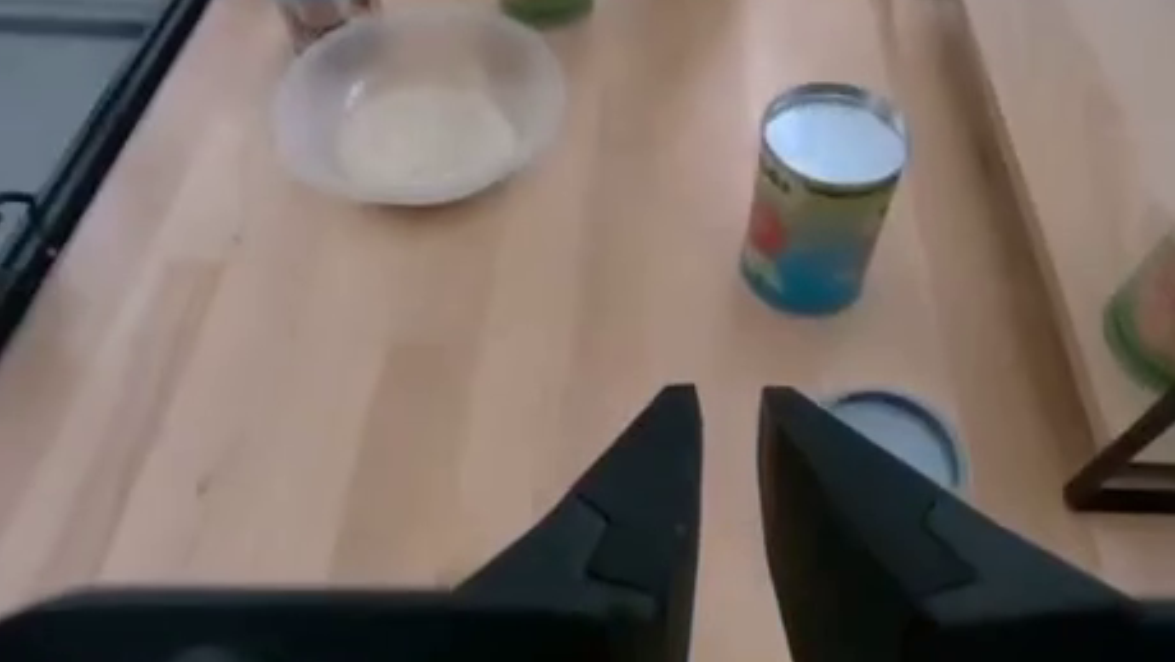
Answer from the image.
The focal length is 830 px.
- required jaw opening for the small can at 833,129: 60 mm
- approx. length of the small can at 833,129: 113 mm
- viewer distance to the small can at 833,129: 375 mm
